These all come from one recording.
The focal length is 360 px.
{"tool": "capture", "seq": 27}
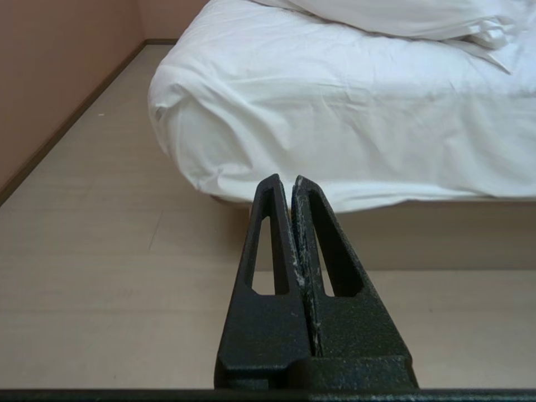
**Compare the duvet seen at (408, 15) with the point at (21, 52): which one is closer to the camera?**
The duvet seen at (408, 15).

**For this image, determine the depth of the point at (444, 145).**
69.1 centimetres.

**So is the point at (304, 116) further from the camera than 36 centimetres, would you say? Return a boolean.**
True

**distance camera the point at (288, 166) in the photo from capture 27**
71.9 centimetres.

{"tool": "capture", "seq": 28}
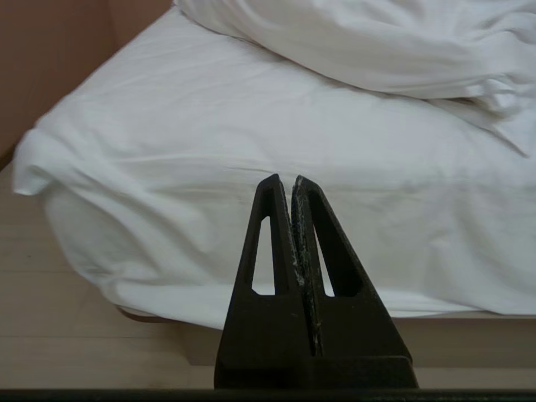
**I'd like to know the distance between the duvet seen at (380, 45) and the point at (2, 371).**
96.3 centimetres.

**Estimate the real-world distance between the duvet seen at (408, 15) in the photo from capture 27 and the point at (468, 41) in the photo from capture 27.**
11.9 centimetres.

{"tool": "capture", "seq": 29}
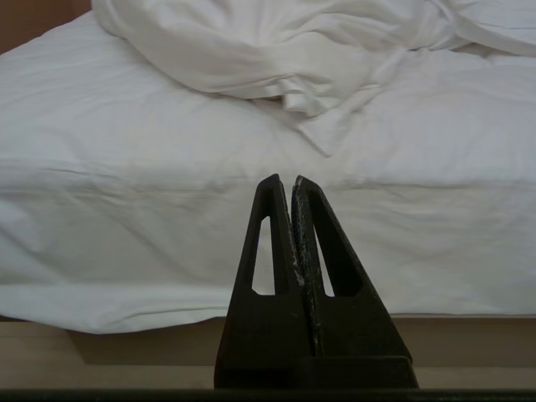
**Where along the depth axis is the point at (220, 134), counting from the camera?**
44.7 centimetres.

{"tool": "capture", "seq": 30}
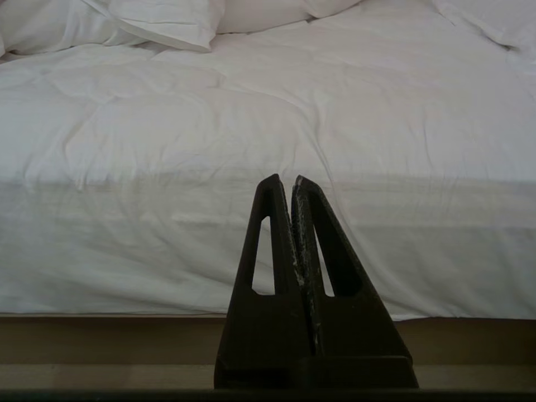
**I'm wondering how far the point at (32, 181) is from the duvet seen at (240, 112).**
26.0 centimetres.

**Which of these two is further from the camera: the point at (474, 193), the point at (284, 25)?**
The point at (284, 25).

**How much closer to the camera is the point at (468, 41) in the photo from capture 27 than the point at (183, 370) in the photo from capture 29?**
10.5 centimetres.

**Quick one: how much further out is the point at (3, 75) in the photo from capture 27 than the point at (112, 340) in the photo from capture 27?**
39.6 centimetres.

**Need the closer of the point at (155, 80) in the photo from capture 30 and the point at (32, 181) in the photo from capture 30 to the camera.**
The point at (32, 181) in the photo from capture 30.

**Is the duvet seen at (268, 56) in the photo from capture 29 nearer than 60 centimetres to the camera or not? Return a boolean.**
True

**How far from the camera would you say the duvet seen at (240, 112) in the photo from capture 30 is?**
45.5 centimetres.

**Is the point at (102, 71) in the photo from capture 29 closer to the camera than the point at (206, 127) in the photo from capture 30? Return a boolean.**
False

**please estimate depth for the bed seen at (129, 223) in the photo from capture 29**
46.7 centimetres.

